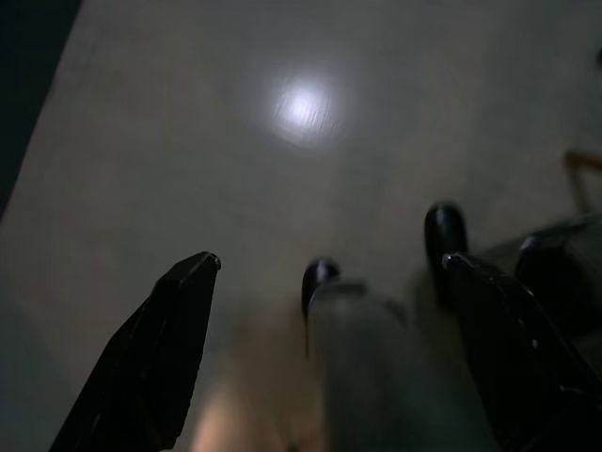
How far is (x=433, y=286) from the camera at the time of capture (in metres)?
0.652

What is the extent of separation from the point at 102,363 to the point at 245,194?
559mm

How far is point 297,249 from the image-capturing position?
0.634 m

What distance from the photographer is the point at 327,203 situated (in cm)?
62.5

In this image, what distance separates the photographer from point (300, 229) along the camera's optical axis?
0.630 meters

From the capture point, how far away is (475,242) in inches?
25.47

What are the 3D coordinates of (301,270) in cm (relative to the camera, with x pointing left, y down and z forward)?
(0.1, 7.4, 63.9)

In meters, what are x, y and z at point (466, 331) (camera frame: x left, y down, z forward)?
(-0.043, 0.028, 0.101)

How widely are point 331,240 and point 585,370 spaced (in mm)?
564

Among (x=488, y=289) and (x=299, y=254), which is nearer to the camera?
(x=488, y=289)

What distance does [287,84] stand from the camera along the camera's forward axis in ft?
2.003

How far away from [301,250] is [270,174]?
5.14 inches

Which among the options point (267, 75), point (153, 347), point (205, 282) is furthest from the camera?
point (267, 75)

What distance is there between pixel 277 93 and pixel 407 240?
315mm

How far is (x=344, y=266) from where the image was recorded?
0.640m

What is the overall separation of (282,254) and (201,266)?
21.24 inches

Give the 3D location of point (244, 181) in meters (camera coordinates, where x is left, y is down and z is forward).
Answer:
(0.092, -0.069, 0.620)

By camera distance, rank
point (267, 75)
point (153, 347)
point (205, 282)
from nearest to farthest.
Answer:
point (153, 347) → point (205, 282) → point (267, 75)

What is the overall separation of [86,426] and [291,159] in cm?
57.0

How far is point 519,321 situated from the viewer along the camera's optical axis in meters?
0.076

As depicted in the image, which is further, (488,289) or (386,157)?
(386,157)

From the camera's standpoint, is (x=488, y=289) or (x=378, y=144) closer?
(x=488, y=289)

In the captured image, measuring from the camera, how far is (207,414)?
658mm
